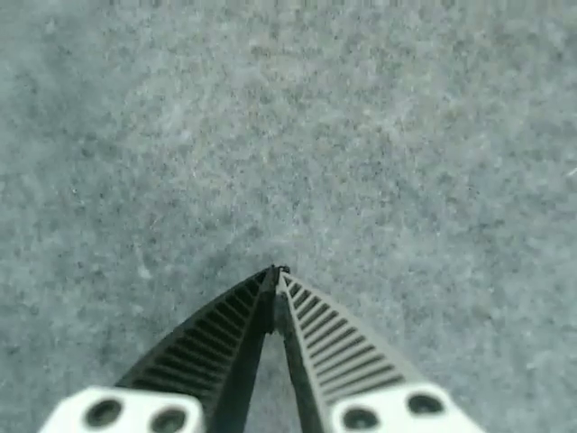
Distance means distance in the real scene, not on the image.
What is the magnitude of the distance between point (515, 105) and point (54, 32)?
6.34 inches

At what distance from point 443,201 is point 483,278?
2.6cm

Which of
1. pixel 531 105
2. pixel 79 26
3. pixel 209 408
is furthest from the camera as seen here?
pixel 79 26

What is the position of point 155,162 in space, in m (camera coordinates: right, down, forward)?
(-0.046, -0.018, 0.140)

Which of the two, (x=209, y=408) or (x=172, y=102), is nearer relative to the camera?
(x=209, y=408)

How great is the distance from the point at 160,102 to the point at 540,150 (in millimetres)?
124

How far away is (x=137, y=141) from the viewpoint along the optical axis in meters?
0.14

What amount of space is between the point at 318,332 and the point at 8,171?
0.13 m

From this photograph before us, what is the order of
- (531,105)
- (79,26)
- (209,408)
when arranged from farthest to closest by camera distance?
1. (79,26)
2. (531,105)
3. (209,408)

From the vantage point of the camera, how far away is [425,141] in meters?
0.13

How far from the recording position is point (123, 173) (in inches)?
5.58

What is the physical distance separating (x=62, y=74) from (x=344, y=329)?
0.13 m

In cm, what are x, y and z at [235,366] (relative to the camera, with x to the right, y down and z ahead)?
(-1.2, 3.4, 9.2)

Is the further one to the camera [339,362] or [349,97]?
[349,97]

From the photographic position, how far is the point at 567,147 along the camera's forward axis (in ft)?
0.40

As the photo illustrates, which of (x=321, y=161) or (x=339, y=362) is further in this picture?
(x=321, y=161)

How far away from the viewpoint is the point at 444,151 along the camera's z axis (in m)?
0.13

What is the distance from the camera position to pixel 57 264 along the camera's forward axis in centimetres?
14.2

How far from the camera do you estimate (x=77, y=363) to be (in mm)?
139

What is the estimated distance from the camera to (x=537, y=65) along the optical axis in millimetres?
126

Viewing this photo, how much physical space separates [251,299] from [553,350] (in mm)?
88

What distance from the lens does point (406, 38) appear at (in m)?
0.13

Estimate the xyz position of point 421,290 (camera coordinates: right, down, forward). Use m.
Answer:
(0.041, 0.023, 0.125)
